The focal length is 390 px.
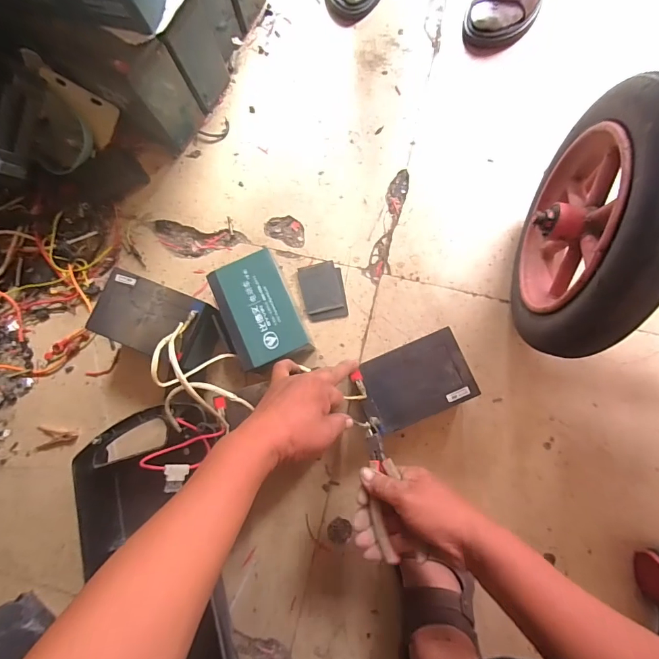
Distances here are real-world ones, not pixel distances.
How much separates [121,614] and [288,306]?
0.37m

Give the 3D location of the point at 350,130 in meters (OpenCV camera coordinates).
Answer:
(0.035, -0.337, 0.660)

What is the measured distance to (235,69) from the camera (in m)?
0.70

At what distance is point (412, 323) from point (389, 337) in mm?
44

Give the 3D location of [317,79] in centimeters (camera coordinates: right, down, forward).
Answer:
(-2.2, -44.0, 68.5)

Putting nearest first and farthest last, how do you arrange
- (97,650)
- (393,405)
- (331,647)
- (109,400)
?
1. (97,650)
2. (393,405)
3. (331,647)
4. (109,400)

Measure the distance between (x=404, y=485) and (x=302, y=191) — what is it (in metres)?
0.48

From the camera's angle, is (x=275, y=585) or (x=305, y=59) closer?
(x=275, y=585)

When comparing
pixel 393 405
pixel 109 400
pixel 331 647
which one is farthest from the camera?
pixel 109 400

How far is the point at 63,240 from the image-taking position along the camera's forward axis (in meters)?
0.65

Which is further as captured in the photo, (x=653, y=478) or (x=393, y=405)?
(x=653, y=478)

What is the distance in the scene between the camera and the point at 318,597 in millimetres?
575

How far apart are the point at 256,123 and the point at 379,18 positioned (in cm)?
28.9

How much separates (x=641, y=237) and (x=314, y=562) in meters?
0.57

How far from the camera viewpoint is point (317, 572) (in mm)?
579

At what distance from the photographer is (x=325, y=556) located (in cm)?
58.2

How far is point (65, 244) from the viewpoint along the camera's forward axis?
0.65 meters

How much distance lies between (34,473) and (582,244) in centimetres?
85.1

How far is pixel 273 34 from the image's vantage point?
2.300ft

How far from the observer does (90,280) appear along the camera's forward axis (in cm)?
65.8

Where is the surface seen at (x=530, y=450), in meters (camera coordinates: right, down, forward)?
(0.300, 0.181, 0.581)

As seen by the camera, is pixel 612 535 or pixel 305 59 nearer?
pixel 612 535

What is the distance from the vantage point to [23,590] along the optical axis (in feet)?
2.00
